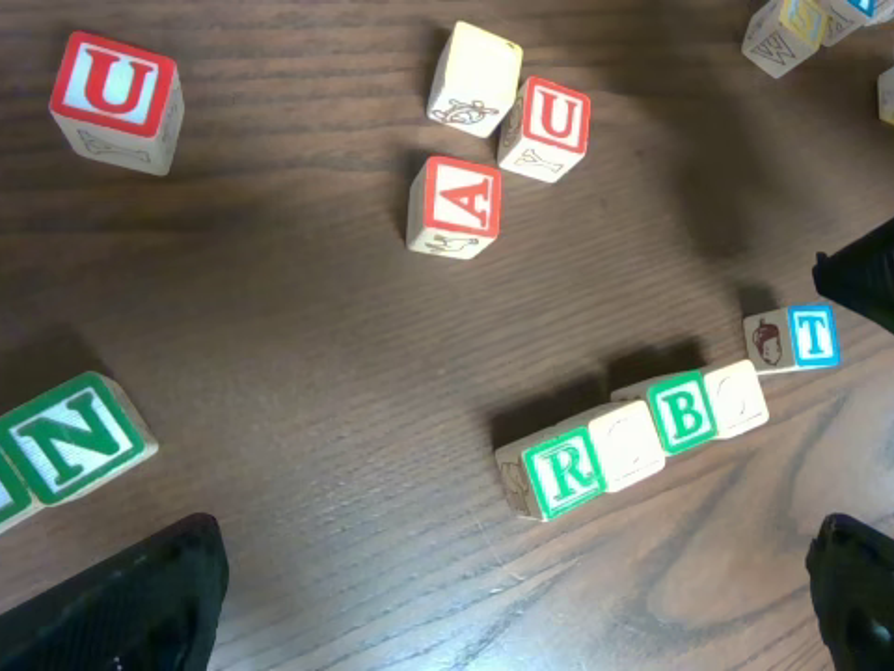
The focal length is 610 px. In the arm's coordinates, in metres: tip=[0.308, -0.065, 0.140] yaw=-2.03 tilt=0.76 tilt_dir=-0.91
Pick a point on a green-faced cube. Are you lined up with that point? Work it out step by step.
Green-faced cube: at (75, 437)
Where the gripper would land, going straight down: (357, 501)
Gap right in the image ≈ -0.087 m
Gap up in the image ≈ 0.020 m
Image right, in the arm's axes = (cos(yaw), sin(yaw)) = (cos(-2.03), sin(-2.03)) = (-0.443, -0.896)
Image up, in the arm's axes = (-sin(yaw), cos(yaw)) = (0.896, -0.443)
Move = gap right × image right + gap up × image up = -0.087 × (-0.443, -0.896) + 0.020 × (0.896, -0.443) = (0.056, 0.069) m
Goal = tip + move = (0.308, -0.065) + (0.056, 0.069) = (0.364, 0.004) m
Length of the move = √(0.056² + 0.069²) = 0.089 m
Lined up (within 0.02 m)? 0.089 ≥ 0.02, so no
